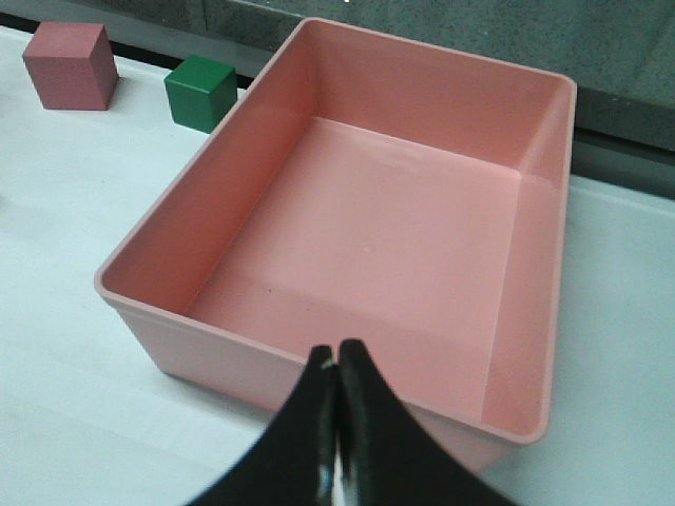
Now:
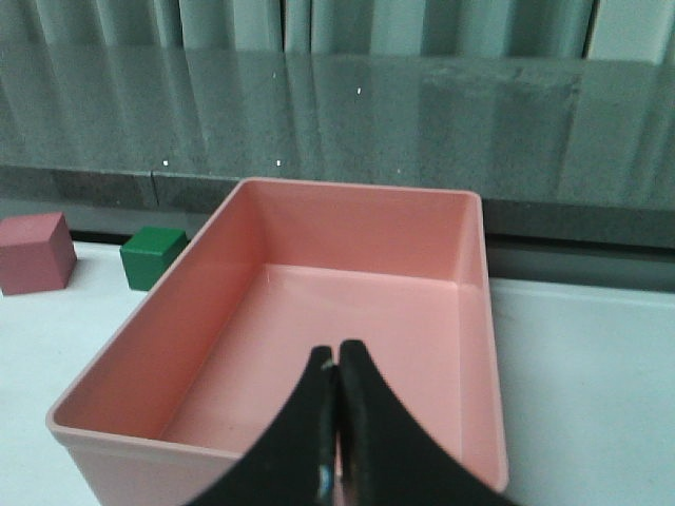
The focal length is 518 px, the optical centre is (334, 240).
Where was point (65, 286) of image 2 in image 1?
[107, 107]
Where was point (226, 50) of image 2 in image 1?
out of view
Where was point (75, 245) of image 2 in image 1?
[116, 60]
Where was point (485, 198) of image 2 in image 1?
[581, 86]
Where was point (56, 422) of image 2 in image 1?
[104, 285]
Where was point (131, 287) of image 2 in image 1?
[174, 119]
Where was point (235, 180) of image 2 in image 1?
[296, 17]
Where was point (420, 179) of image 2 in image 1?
[509, 47]
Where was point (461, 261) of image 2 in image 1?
[532, 152]
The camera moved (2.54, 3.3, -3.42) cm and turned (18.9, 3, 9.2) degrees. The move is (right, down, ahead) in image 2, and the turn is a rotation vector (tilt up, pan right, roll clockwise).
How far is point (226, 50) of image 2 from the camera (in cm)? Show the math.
Same point in image 1: out of view, so can't triangulate
Depth ≈ 114.3 cm
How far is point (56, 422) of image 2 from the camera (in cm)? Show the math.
Same point in image 1: (104, 285)
Lens distortion: small
Corrected for the turn = (104, 285) rotated by (-18.9, -3, -9.2) degrees = (71, 518)
Disparity in y = 518 - 422 = 96 px
Pixels from centre = 518 - 240 = 278 px
Depth = (focal length * move down - pixels from centre * move ahead) / disparity = (518 * 3.3 - 278 * (-3.42)) / 96 = (1709.4 - (-950.76)) / 96 = 2660.16 / 96 = 27.7 cm
